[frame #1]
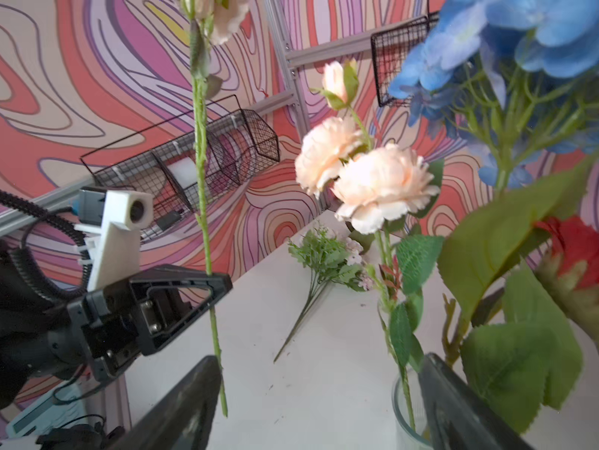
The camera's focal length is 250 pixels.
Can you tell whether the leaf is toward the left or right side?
right
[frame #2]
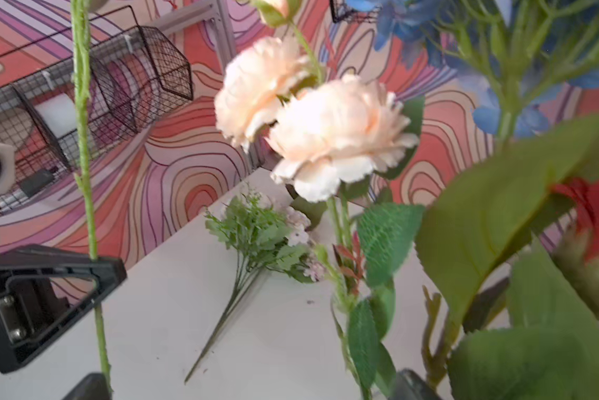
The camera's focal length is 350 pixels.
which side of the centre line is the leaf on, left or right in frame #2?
right
